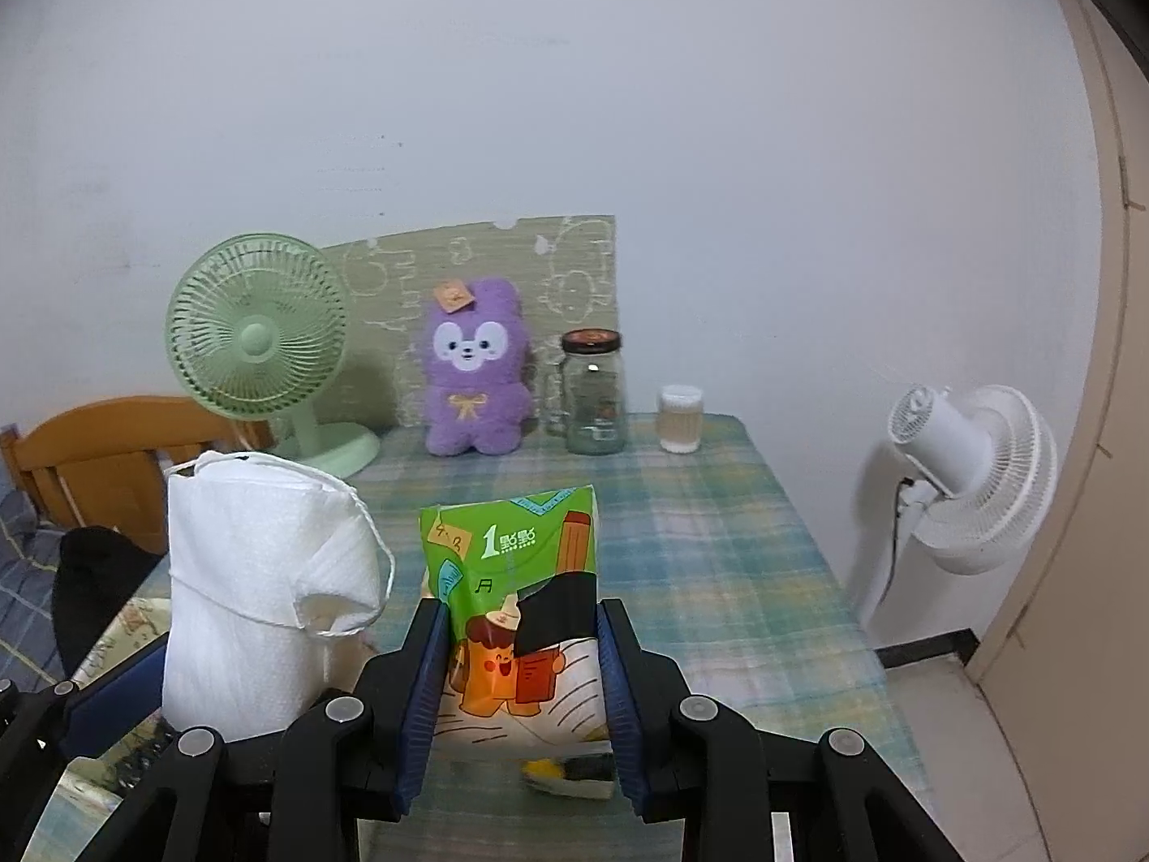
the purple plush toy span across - 121 mm
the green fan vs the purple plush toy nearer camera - the green fan
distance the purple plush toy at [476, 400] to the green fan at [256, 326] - 273 mm
